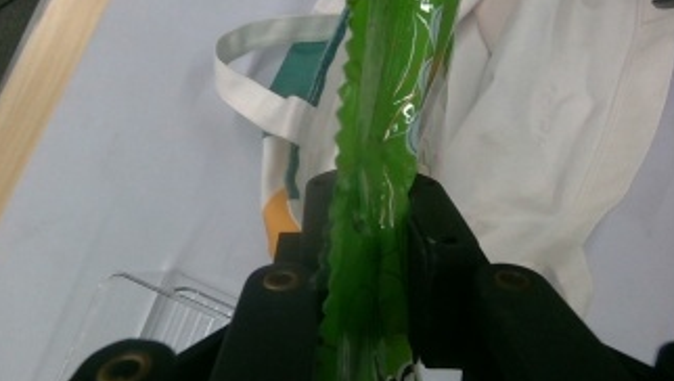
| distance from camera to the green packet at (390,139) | 8.6cm. |
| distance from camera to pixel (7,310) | 34.3cm. |
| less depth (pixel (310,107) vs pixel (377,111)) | Pixel (377,111). |
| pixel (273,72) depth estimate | 35.9cm. |
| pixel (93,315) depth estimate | 33.8cm. |
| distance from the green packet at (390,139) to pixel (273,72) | 29.3cm. |
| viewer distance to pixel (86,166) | 35.6cm. |
